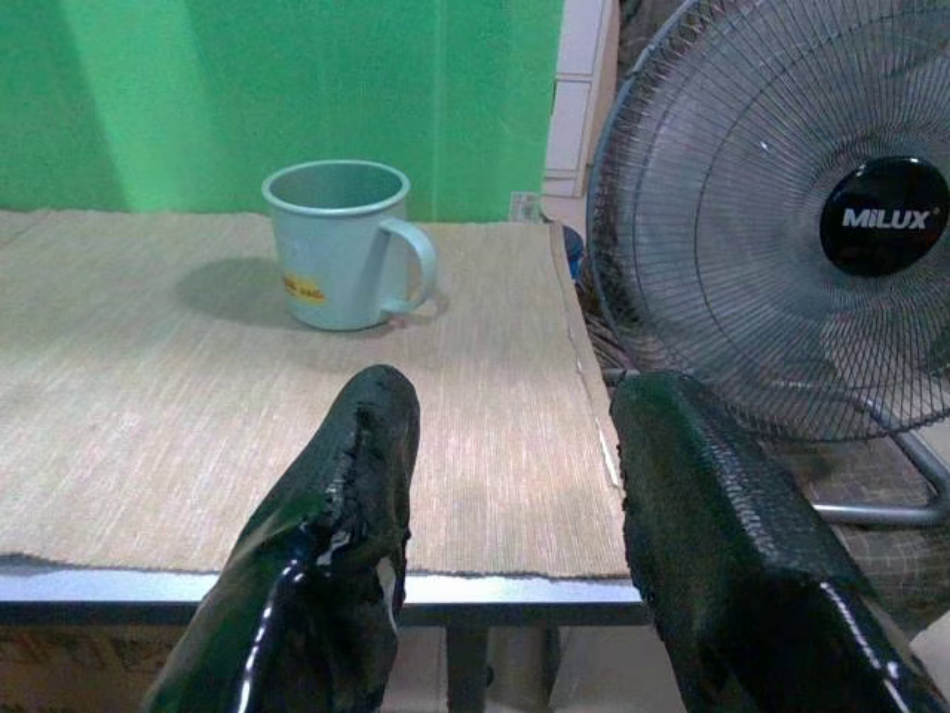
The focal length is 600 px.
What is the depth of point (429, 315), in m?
0.372
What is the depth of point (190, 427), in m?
0.283
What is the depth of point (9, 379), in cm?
30.9
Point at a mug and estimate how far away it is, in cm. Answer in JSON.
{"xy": [348, 245], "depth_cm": 31.9}
